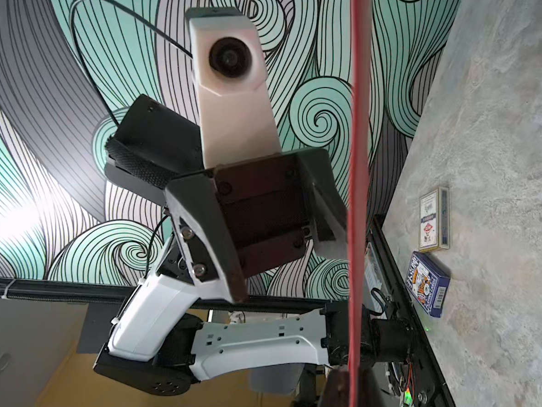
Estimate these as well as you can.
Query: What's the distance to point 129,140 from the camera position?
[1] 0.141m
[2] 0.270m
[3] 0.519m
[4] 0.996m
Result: [2] 0.270m
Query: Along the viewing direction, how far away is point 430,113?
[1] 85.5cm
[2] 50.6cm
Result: [2] 50.6cm
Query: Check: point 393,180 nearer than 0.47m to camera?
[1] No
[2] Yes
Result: [1] No
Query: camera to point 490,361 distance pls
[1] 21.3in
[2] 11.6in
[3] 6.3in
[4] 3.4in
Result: [2] 11.6in
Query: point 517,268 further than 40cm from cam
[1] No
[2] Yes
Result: [1] No
